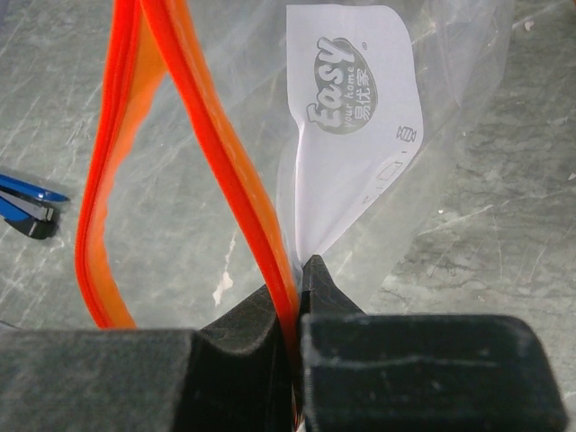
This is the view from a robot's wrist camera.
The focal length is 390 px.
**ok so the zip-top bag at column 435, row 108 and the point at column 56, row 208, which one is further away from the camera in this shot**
The farther one is the point at column 56, row 208.

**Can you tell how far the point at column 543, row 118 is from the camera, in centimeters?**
I'd say 34.4 centimeters.

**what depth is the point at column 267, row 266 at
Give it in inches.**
It's about 3.5 inches away.

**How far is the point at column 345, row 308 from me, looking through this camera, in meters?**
That's 0.089 meters.

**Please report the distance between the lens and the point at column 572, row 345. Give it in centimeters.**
30.8 centimeters.

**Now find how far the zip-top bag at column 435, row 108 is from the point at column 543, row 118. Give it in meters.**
I get 0.099 meters.

